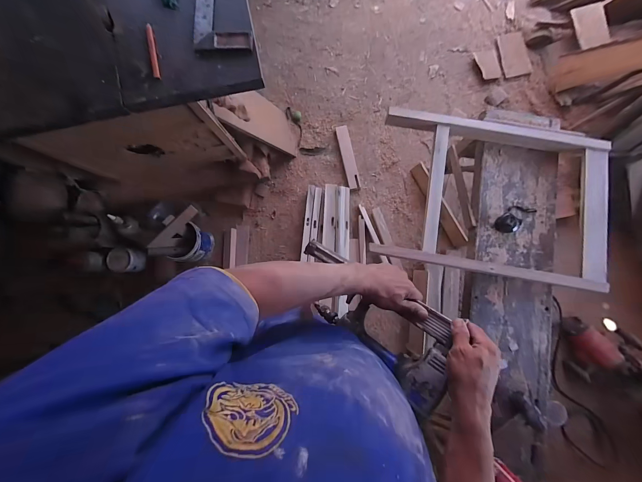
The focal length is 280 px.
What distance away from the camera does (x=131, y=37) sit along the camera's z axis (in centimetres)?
59.3

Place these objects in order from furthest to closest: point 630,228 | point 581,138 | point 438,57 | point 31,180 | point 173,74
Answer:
point 438,57 → point 630,228 → point 31,180 → point 581,138 → point 173,74

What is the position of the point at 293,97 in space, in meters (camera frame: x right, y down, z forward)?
(-0.156, -0.817, 1.561)

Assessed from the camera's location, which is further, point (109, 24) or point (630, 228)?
point (630, 228)

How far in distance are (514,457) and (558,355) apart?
2.604 feet

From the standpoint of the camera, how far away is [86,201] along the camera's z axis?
4.439ft

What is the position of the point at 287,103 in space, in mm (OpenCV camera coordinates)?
(-189, -773, 1547)

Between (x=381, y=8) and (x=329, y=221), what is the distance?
1353 mm

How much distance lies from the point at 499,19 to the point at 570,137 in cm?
119.2

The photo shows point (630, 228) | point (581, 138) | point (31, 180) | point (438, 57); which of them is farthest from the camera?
point (438, 57)

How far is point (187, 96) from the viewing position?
24.09 inches

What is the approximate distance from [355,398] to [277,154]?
54.56 inches

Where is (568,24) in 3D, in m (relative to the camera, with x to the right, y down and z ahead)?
(1.329, -1.163, 1.476)

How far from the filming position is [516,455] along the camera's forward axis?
0.842m

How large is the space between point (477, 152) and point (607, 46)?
3.433 feet

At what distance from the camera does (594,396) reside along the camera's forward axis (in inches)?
51.03

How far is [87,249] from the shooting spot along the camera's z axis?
125.7 centimetres

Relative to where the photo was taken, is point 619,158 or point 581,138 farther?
point 619,158

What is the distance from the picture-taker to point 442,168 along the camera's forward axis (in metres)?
0.905

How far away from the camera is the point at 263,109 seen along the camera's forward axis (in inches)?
53.89

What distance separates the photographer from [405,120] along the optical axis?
0.953 m

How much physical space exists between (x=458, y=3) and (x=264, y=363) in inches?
88.15

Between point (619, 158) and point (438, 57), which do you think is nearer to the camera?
point (619, 158)
